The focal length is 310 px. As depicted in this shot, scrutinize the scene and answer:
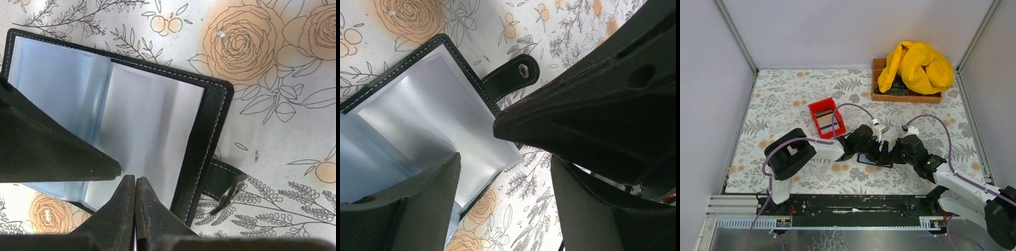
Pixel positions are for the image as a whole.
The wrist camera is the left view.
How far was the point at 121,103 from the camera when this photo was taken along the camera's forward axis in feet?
0.623

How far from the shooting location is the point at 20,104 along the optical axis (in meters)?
0.139

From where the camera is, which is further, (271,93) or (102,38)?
(102,38)

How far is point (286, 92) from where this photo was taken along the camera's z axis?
6.32 inches

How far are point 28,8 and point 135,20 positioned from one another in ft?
0.273

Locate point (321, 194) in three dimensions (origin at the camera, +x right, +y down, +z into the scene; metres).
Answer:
(0.075, 0.034, 0.157)

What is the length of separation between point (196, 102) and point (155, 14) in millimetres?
56

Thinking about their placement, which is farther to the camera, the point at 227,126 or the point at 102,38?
the point at 102,38

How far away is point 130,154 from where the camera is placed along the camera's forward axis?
0.190 m

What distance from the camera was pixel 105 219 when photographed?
0.087 metres

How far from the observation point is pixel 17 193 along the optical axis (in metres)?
0.223

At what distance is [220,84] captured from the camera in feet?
0.558

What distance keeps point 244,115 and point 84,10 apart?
0.391ft

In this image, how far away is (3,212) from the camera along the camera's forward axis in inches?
8.99

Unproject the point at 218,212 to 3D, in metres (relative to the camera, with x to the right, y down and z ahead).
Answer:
(0.028, 0.049, 0.174)

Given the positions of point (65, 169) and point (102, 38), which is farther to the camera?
point (102, 38)

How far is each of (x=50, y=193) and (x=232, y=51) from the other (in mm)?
144
